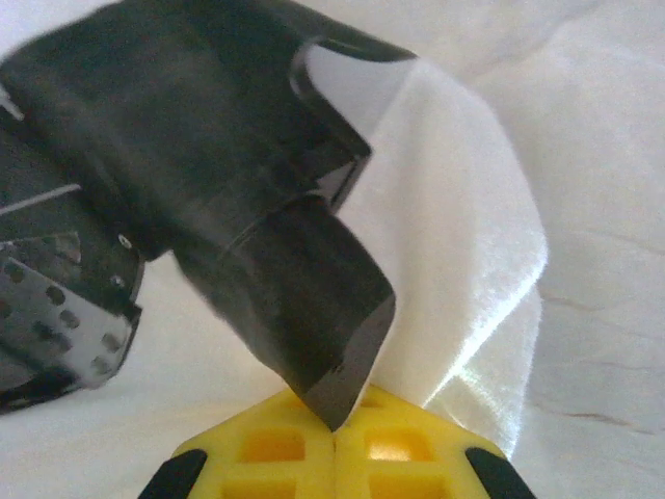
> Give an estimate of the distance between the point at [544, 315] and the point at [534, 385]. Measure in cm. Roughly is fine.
2 cm.
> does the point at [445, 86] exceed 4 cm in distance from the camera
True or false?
True.
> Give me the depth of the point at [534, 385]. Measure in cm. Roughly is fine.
9 cm.
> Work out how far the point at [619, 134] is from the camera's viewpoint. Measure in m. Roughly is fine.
0.08 m.
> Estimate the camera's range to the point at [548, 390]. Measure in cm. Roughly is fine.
9 cm.
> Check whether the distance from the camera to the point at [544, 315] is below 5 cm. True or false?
False.
